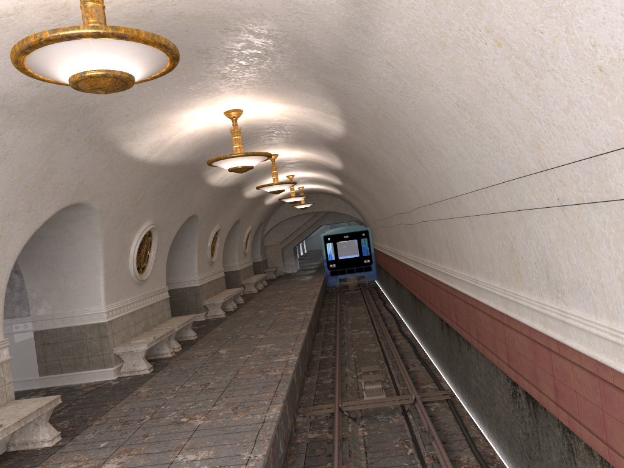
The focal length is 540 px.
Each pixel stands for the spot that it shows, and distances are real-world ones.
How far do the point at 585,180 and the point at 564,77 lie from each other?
2.12ft

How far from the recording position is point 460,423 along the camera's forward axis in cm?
763

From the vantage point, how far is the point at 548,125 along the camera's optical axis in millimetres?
2979

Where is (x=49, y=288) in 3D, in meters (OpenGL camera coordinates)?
(-4.45, -0.92, -9.14)

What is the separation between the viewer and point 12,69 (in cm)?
460

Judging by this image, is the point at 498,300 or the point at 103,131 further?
the point at 103,131

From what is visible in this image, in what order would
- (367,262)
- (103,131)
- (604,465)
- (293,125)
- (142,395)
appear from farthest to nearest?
(367,262) → (293,125) → (142,395) → (103,131) → (604,465)

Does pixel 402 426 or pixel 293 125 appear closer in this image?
pixel 402 426

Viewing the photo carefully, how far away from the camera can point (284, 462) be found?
6.99 metres

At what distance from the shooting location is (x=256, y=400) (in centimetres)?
681

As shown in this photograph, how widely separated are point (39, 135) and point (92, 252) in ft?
11.6

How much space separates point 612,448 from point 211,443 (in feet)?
12.1

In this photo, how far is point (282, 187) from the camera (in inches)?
508

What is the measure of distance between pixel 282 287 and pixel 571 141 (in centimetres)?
1946

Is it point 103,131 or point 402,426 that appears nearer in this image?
point 103,131

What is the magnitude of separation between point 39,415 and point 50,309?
146 inches

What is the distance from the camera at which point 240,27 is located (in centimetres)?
492

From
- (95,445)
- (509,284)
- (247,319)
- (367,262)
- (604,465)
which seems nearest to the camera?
(604,465)

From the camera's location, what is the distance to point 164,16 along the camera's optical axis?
4668mm

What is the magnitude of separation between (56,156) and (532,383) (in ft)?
18.5

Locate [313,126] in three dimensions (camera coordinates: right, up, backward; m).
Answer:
(0.03, 1.82, -9.14)

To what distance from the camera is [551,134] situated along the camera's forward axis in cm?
300

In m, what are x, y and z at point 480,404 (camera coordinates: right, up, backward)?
(2.31, -2.33, -7.40)
